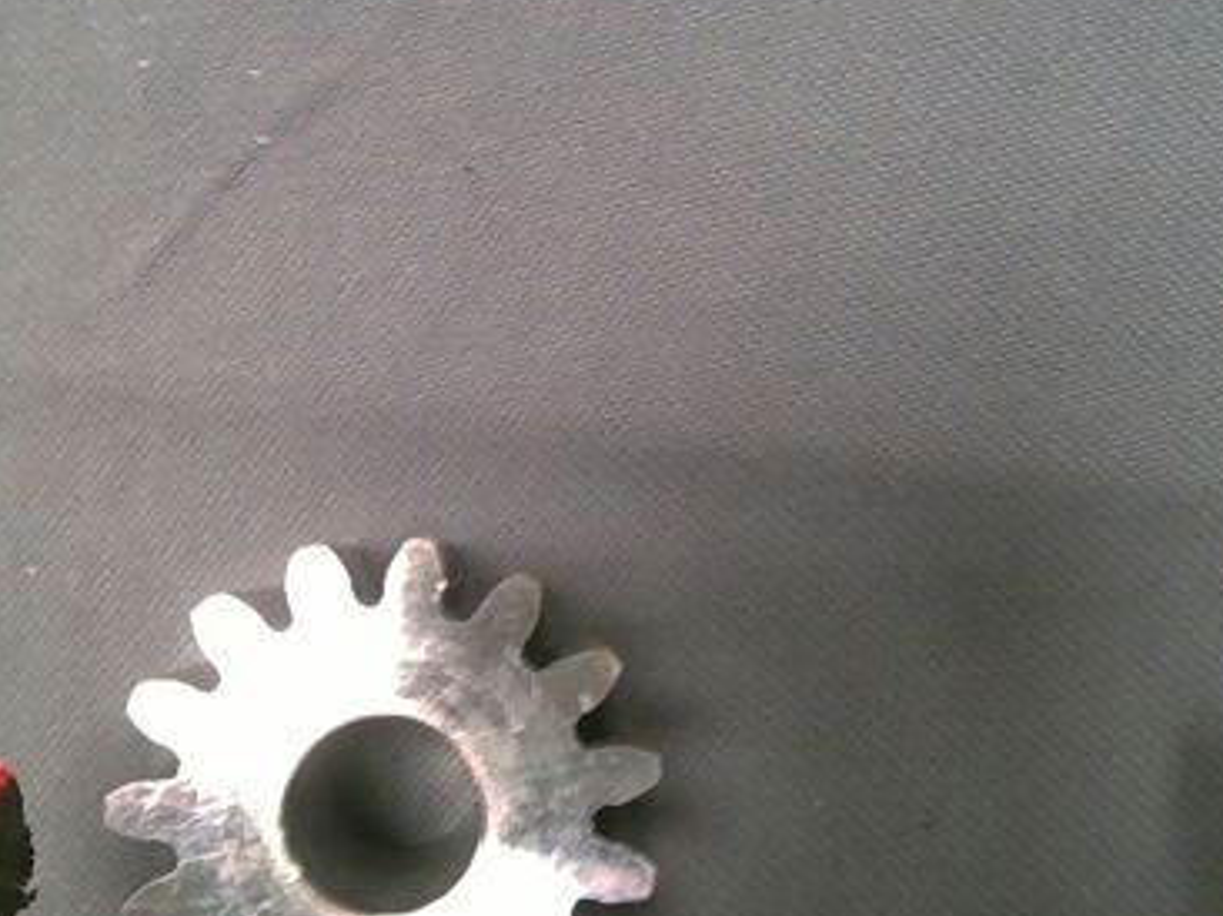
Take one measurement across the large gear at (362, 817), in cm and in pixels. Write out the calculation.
Actual size ≈ 3.8 cm
Edges: (108, 817), (589, 817)
Size in the image = 589 - 108 = 481 px
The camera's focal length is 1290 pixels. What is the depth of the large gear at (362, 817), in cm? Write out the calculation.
Depth = focal length · actual size / size in the image = 1290 · 3.8 / 481 = 10.2 cm
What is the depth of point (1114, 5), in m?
0.12
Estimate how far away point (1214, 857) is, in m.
0.12
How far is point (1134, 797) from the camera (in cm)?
12.0
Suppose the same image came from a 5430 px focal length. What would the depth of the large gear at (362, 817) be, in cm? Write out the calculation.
Depth = focal length · actual size / size in the image = 5430 · 3.8 / 481 = 42.9 cm
